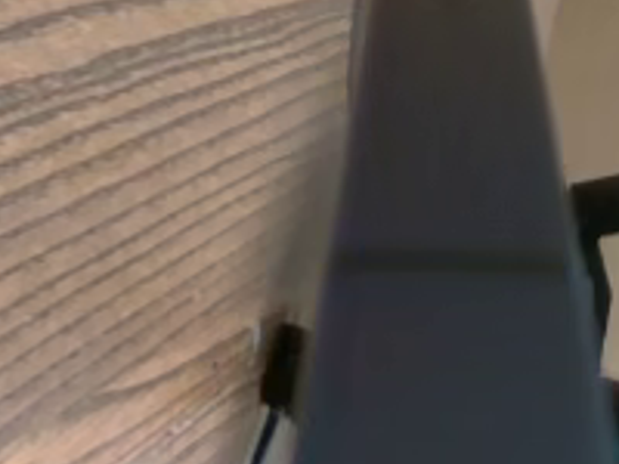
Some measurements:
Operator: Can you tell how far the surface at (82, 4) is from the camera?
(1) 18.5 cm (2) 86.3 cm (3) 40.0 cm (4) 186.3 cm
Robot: 1
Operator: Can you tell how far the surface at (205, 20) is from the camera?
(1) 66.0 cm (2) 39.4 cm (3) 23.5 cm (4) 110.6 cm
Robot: 3
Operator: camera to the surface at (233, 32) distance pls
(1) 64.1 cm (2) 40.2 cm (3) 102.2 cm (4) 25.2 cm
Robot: 4
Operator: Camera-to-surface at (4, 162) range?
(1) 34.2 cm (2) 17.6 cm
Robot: 2
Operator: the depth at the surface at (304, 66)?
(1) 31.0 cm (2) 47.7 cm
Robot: 1
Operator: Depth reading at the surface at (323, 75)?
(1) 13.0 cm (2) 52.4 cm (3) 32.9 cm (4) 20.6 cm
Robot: 3
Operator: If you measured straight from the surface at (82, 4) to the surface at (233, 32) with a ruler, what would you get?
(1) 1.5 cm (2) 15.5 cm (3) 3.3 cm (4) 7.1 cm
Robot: 4
